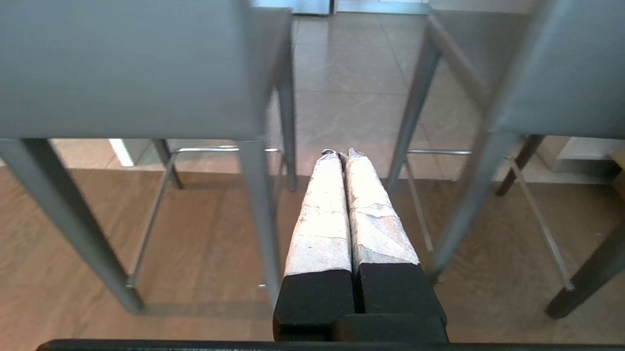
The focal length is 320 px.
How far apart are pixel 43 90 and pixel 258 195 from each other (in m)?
0.276

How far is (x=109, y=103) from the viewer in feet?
1.171

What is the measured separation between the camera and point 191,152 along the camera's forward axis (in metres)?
1.167

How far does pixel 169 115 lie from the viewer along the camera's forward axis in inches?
14.54

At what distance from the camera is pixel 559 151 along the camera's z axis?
40.51 inches

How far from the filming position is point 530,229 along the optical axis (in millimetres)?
952

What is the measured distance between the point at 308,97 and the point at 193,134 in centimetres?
114.2

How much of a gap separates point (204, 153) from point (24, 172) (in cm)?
73.6

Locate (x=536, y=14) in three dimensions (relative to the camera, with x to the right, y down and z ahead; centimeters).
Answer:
(23.6, -17.7, 33.1)

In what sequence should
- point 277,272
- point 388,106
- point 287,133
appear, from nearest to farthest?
point 277,272 → point 287,133 → point 388,106

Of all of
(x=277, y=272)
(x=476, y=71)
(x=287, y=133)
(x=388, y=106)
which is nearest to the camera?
(x=476, y=71)

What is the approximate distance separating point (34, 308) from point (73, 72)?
73.2 cm

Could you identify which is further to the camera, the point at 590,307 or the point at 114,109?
the point at 590,307

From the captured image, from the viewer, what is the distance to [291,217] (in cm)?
98.3

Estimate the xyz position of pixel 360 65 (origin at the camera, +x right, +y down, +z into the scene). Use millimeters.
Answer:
(254, -631, 1715)

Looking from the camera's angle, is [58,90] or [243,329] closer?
[58,90]

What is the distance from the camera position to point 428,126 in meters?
1.322

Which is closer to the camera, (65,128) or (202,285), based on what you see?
(65,128)

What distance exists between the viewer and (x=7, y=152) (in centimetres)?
41.0

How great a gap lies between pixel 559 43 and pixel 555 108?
0.089 m

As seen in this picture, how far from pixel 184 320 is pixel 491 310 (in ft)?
2.463

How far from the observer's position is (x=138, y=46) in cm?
30.9

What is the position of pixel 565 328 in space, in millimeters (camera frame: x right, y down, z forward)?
(602, 352, 749)
